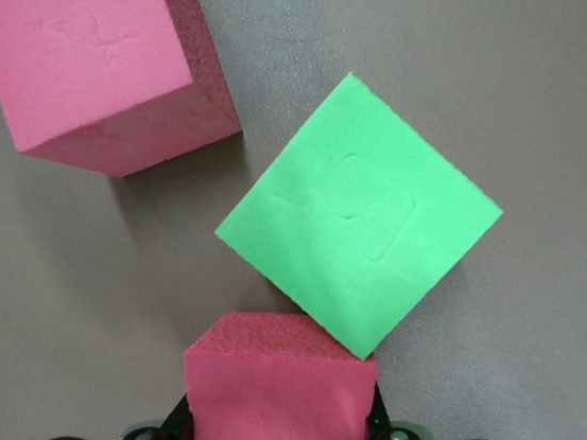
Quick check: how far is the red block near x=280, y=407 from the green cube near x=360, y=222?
2.4 in
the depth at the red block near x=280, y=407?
4.9 in
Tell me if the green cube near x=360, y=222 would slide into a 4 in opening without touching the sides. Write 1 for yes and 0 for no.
1
